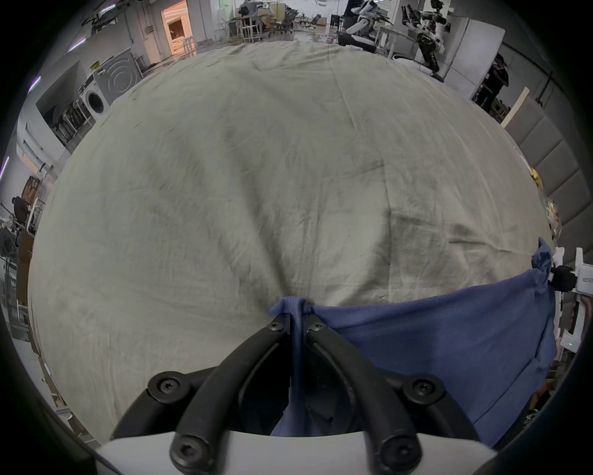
[request] How far from the camera would you say the spot at (243, 206) is in centimeters? Return JSON.
[reply] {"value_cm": 11.3}
[request] How far from the camera would you say the spot at (439, 206) is in centimeters? Return JSON.
[reply] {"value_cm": 12.1}
[request] How far from the camera would you say the spot at (397, 168) is in centimeters? Return JSON.
[reply] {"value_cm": 13.2}
[request] How far from the camera would you say the spot at (335, 356) is in centimeters? Return JSON.
[reply] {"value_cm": 6.3}
[request] How far from the camera would you say the spot at (199, 230) is in centimeters? Return JSON.
[reply] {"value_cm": 10.7}
[request] How far from the camera would you say the spot at (176, 241) is in centimeters? Return JSON.
[reply] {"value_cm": 10.4}
[request] Quick sanity check: the spot at (314, 193) more than 4.9 centimeters out from the camera? Return JSON.
[reply] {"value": true}
